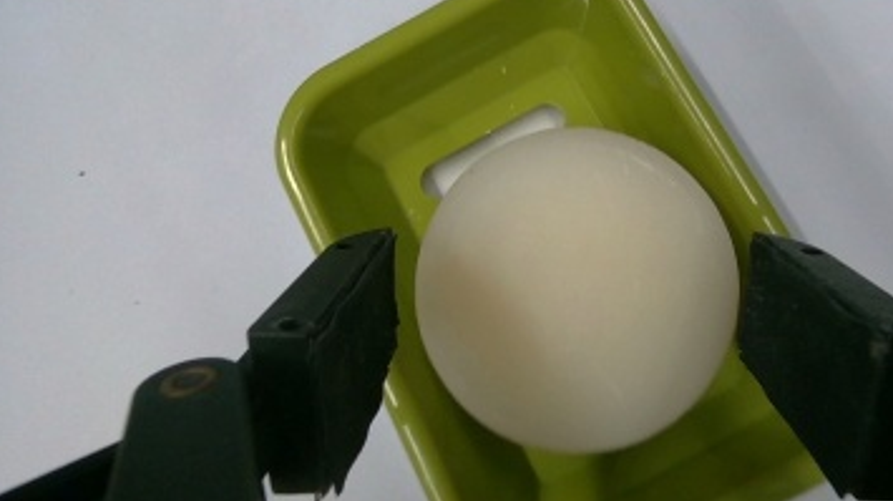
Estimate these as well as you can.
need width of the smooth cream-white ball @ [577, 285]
The smooth cream-white ball @ [577, 285]: about 5.8 cm.
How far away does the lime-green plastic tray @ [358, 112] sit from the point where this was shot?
13.6 cm or so.
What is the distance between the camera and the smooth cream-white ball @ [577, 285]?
Depth: 10.5 cm.
